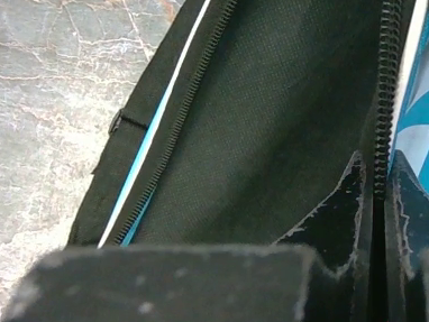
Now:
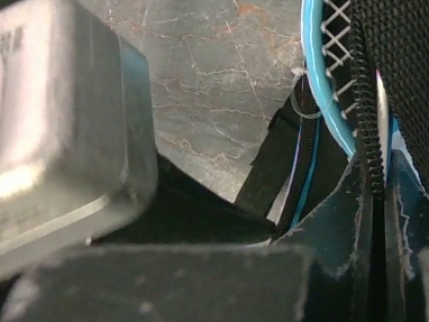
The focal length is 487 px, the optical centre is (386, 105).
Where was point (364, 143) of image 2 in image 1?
moved
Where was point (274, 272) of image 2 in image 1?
on the gripper
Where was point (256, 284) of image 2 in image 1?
on the gripper
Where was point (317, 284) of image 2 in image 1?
on the gripper
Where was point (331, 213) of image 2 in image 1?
on the gripper
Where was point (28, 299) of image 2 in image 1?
on the gripper
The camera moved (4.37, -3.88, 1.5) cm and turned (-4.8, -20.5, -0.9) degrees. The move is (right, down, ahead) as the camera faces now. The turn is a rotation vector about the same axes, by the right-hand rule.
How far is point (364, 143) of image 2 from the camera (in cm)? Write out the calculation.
In image 1: it moved, so can't triangulate
Estimated depth ≈ 12.1 cm
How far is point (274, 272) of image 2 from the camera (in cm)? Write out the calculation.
In image 1: it moves with the camera, so can't triangulate
Estimated depth ≈ 3.4 cm
